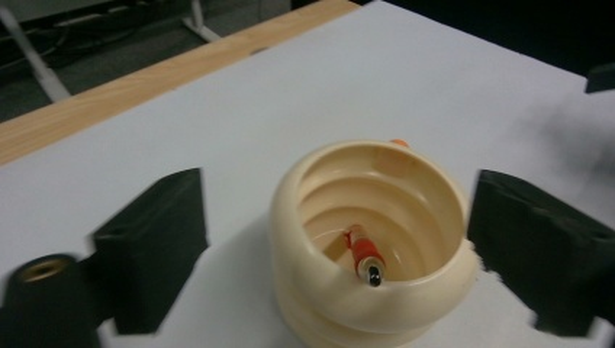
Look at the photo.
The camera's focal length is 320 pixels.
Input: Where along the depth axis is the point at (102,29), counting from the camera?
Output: 65.9 in
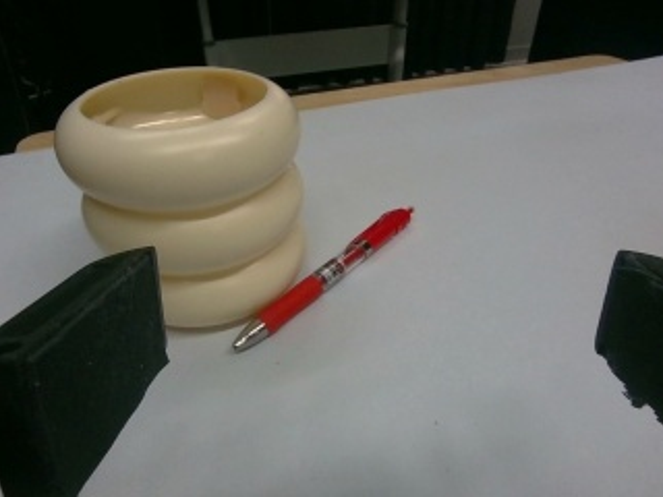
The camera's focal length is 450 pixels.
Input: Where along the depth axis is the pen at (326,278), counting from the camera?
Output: 9.3 in
